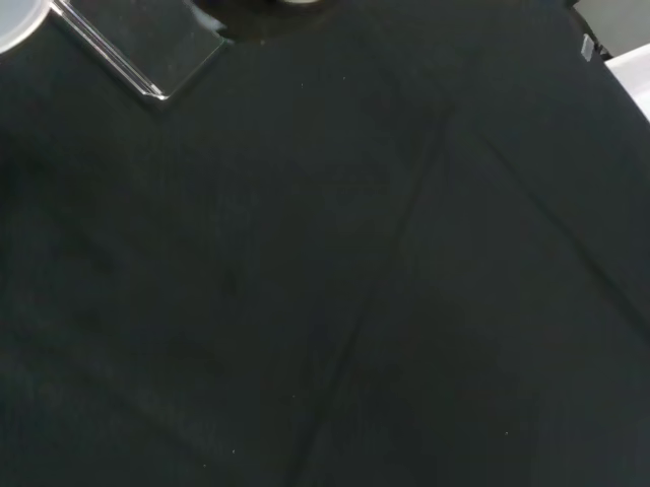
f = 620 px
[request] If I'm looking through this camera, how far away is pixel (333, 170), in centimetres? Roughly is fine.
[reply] ~48 cm
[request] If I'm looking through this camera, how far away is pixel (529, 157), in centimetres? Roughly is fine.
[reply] ~67 cm
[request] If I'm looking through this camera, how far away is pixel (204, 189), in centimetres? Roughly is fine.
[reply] ~40 cm
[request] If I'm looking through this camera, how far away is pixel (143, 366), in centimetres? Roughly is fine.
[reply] ~35 cm
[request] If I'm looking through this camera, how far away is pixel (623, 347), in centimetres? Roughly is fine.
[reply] ~69 cm
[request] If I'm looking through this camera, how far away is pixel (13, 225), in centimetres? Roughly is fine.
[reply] ~32 cm
